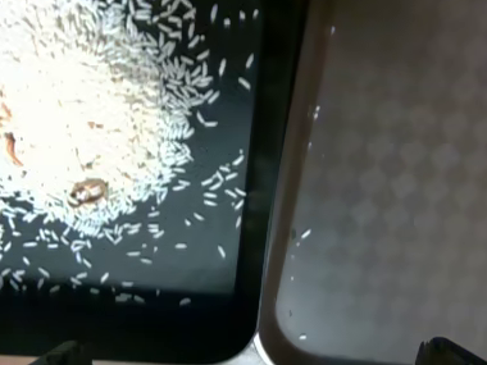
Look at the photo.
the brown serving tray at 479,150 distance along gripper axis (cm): 13.9
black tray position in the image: 204,329
